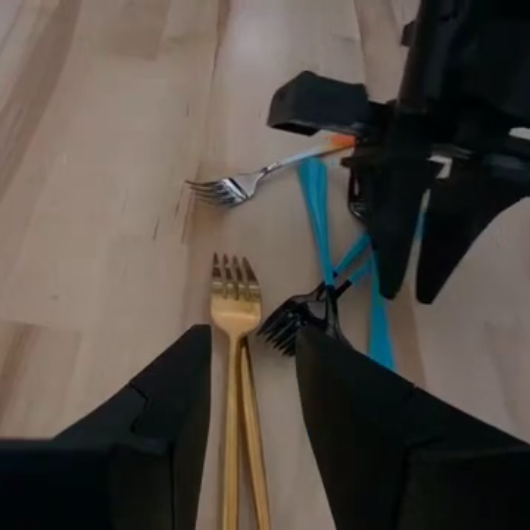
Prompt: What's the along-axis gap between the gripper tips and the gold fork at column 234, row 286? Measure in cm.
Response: Around 14.1 centimeters forward.

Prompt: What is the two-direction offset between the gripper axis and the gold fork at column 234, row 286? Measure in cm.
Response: Go 0.1 centimeters left and 4.1 centimeters down.

